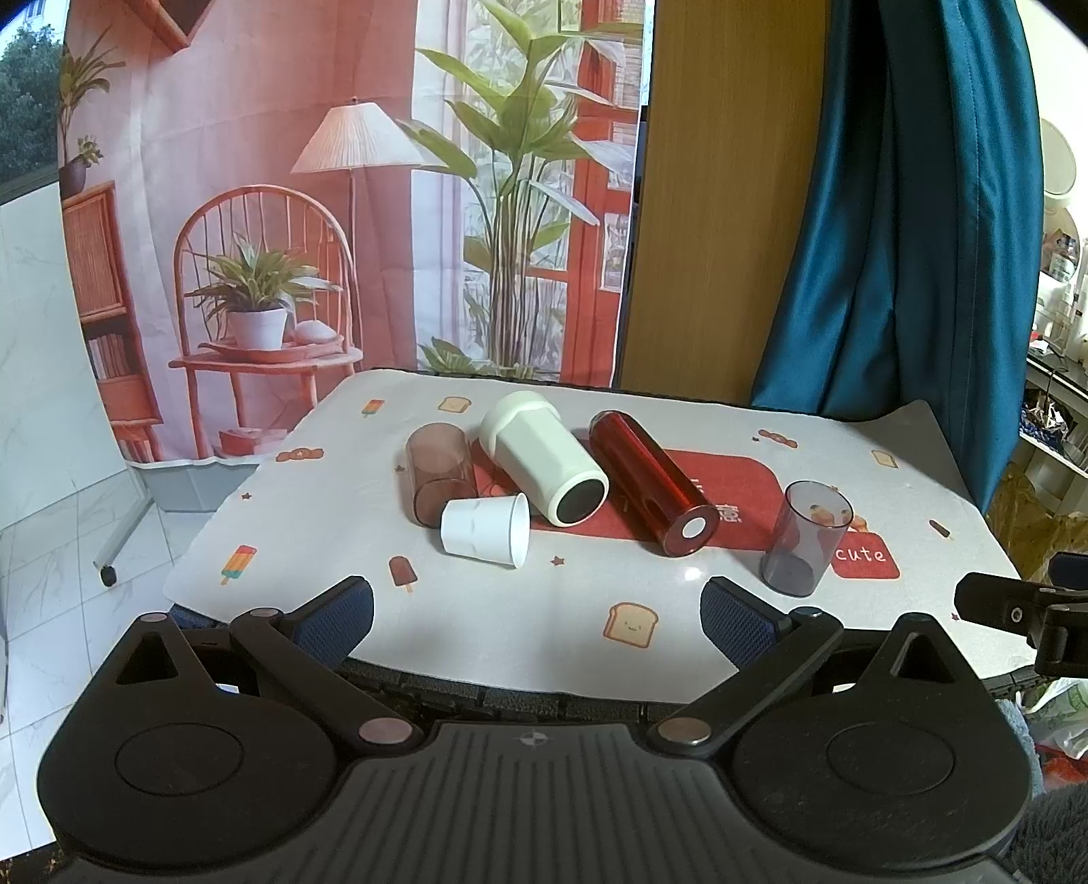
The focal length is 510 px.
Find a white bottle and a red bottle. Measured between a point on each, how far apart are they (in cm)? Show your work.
White bottle: pixel (541, 463), depth ~ 47.8 cm
Red bottle: pixel (650, 490), depth ~ 48.7 cm
Offset across the image ~ 10.9 cm
Depth offset = 48.7 - 47.8 = 0.9 cm
Total distance = sqrt(offset across the image**2 + depth offset**2) = sqrt(10.9**2 + 0.9**2) = 10.9 cm
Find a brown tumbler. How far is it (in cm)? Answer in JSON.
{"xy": [439, 480], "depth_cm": 46.0}
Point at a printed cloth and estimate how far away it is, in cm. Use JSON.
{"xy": [477, 613], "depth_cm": 40.3}
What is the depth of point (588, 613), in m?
0.410
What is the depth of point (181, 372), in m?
0.906
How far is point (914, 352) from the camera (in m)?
0.577
